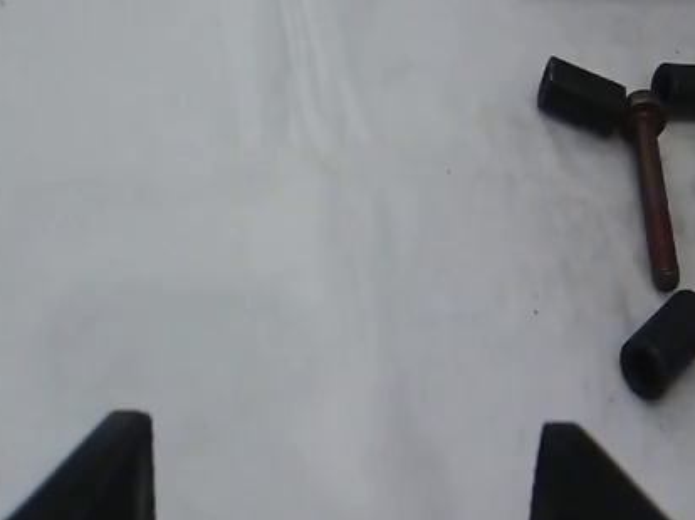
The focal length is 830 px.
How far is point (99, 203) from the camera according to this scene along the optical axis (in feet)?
0.806

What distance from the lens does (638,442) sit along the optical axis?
0.758ft

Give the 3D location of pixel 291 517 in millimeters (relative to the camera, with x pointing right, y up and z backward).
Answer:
(-13, -60, -197)

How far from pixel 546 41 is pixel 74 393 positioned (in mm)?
233

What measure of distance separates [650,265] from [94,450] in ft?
0.715

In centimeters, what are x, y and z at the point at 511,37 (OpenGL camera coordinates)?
(6.6, 9.0, -33.2)

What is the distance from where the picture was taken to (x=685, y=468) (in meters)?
0.228

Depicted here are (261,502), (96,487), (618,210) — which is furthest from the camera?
(618,210)

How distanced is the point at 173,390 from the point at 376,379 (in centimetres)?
5.4

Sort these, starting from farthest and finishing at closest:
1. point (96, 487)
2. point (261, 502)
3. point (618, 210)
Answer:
point (618, 210) > point (261, 502) > point (96, 487)

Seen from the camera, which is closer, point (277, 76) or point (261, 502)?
point (261, 502)

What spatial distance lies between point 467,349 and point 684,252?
96 mm

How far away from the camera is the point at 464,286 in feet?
0.816

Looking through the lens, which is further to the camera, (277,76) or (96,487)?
(277,76)

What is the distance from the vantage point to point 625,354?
0.246 metres

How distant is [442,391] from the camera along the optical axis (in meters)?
0.225

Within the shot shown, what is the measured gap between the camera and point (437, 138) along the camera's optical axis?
0.290 meters

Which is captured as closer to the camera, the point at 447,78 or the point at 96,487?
the point at 96,487

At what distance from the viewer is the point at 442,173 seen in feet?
0.921

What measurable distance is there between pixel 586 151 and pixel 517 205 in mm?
43

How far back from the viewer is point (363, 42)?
31.7cm

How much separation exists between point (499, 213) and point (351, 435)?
0.096 m

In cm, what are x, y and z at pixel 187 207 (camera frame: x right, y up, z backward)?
(-4.9, 1.6, -25.1)
